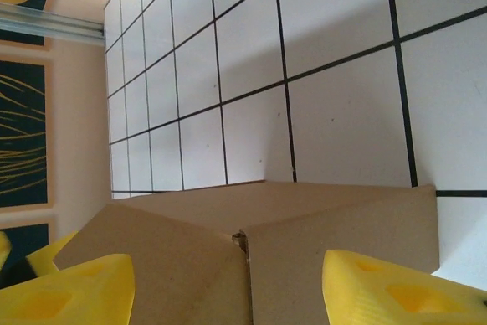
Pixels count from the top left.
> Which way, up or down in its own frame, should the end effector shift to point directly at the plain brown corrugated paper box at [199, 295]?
down
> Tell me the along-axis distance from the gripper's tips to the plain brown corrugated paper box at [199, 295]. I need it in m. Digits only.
0.010
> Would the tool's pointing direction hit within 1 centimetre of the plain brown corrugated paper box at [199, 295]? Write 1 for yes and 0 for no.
0
